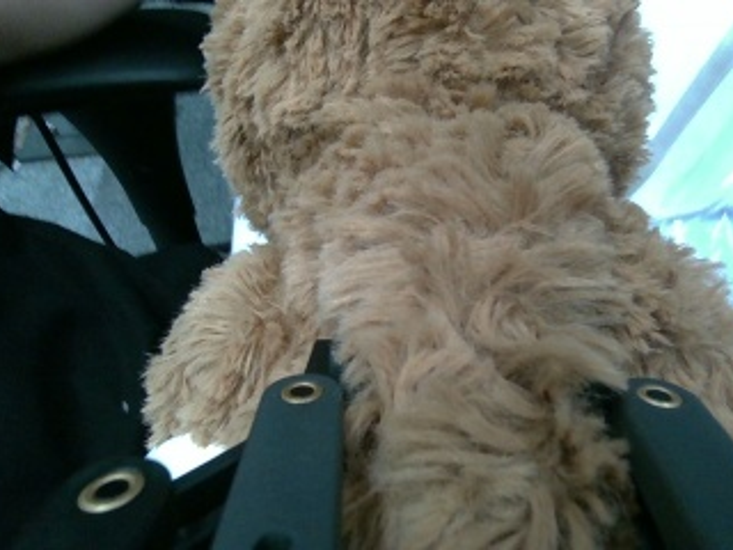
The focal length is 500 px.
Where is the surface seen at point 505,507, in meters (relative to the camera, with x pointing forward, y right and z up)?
(0.065, 0.019, -0.031)

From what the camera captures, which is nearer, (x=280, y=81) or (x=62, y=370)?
(x=280, y=81)

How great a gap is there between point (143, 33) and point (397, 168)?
0.405m

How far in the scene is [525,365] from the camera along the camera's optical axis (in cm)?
7.5

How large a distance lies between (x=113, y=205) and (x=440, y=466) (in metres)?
1.358

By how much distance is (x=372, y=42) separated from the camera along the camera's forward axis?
98 mm

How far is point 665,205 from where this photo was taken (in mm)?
335

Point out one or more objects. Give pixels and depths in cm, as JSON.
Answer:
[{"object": "fur", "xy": [466, 344], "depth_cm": 7.7}]

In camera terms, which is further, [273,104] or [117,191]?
[117,191]

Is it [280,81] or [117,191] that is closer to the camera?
[280,81]

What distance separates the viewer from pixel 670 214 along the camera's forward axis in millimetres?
328

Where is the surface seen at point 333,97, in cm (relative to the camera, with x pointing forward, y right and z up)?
(10.2, -0.7, 3.6)

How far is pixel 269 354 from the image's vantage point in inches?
4.03

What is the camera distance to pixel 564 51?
0.097 meters

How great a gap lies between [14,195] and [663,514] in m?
1.553

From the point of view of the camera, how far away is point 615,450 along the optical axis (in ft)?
0.220

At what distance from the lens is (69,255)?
39.5 centimetres
